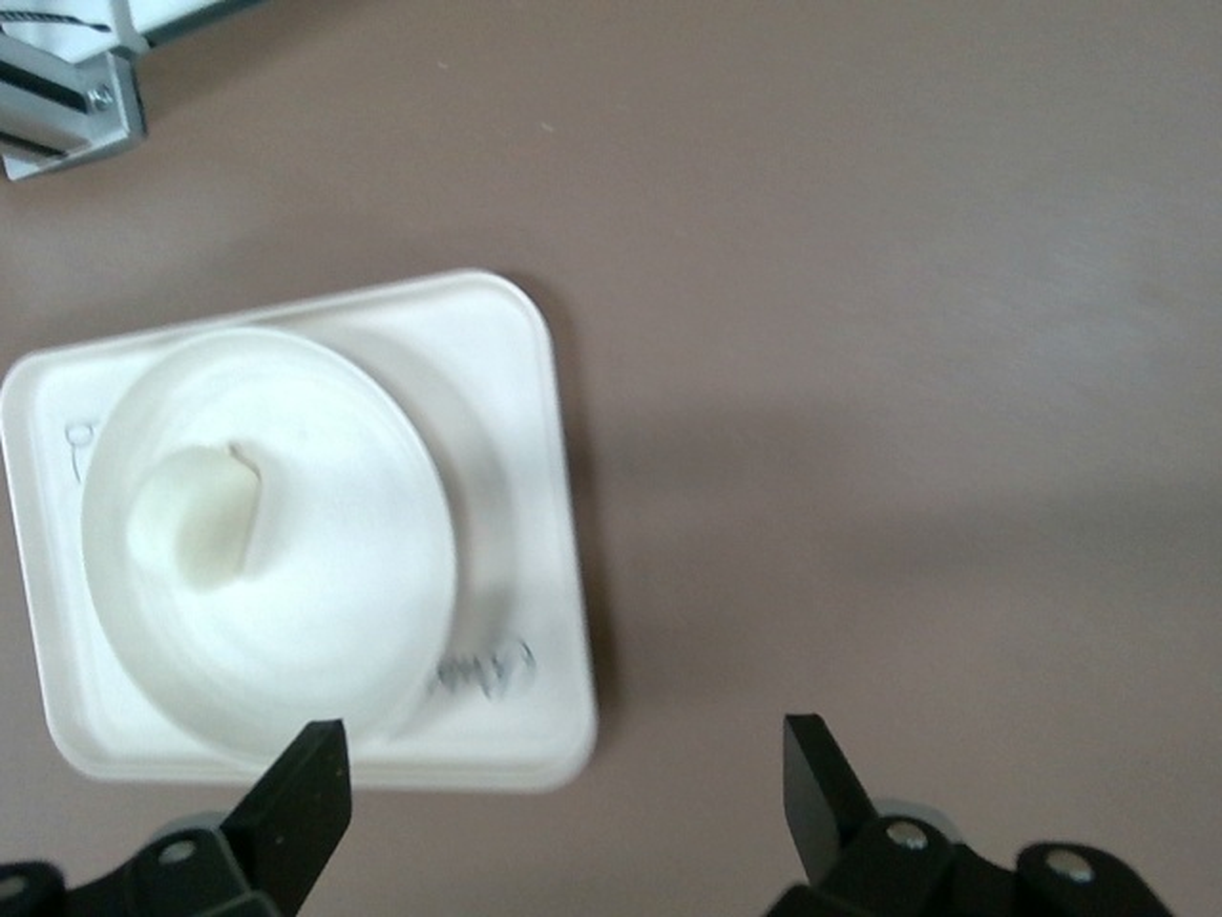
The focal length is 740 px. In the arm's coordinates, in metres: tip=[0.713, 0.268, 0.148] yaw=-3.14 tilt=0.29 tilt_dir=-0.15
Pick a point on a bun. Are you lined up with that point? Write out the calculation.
Bun: pixel (199, 516)
Spot straight below the gripper: (687, 581)
Error right in the image ≈ -0.226 m
Error up in the image ≈ 0.022 m
Image right, in the arm's axes = (cos(yaw), sin(yaw)) = (cos(-3.14), sin(-3.14)) = (-1.000, -0.002)
Image up, in the arm's axes = (-sin(yaw), cos(yaw)) = (0.002, -1.000)
Move = error right · image right + error up · image up = -0.226 · (-1.000, -0.002) + 0.022 · (0.002, -1.000) = (0.226, -0.022) m
Goal = tip + move = (0.713, 0.268) + (0.226, -0.022) = (0.939, 0.246) m
Length of the move = √(0.226² + (-0.022)²) = 0.227 m
Lined up (within 0.02 m)? 0.227 ≥ 0.02, so no
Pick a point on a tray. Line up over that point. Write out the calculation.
Tray: pixel (520, 381)
Spot straight below the gripper: (687, 581)
Error right in the image ≈ -0.069 m
Error up in the image ≈ 0.083 m
Image right, in the arm's axes = (cos(yaw), sin(yaw)) = (cos(-3.14), sin(-3.14)) = (-1.000, -0.002)
Image up, in the arm's axes = (-sin(yaw), cos(yaw)) = (0.002, -1.000)
Move = error right · image right + error up · image up = -0.069 · (-1.000, -0.002) + 0.083 · (0.002, -1.000) = (0.069, -0.083) m
Goal = tip + move = (0.713, 0.268) + (0.069, -0.083) = (0.782, 0.185) m
Length of the move = √(0.069² + (-0.083)²) = 0.108 m
Already lined up (within 0.02 m)? 0.108 ≥ 0.02, so no
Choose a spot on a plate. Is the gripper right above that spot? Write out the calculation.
Plate: pixel (335, 593)
Spot straight below the gripper: (687, 581)
Error right in the image ≈ -0.163 m
Error up in the image ≈ -0.013 m
Image right, in the arm's axes = (cos(yaw), sin(yaw)) = (cos(-3.14), sin(-3.14)) = (-1.000, -0.002)
Image up, in the arm's axes = (-sin(yaw), cos(yaw)) = (0.002, -1.000)
Move = error right · image right + error up · image up = -0.163 · (-1.000, -0.002) + (-0.013) · (0.002, -1.000) = (0.163, 0.013) m
Goal = tip + move = (0.713, 0.268) + (0.163, 0.013) = (0.876, 0.281) m
Length of the move = √(0.163² + 0.013²) = 0.164 m
Lined up (within 0.02 m)? 0.164 ≥ 0.02, so no
